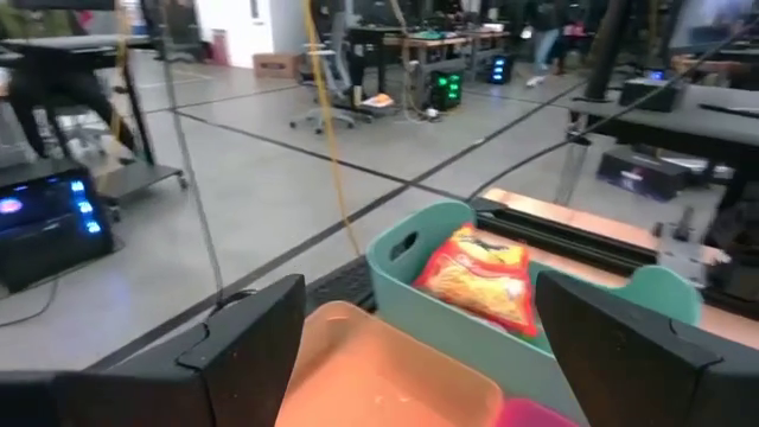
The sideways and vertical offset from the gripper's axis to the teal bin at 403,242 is 13 mm to the right and 123 mm down.
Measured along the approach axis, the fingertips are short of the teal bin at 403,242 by 311 mm.
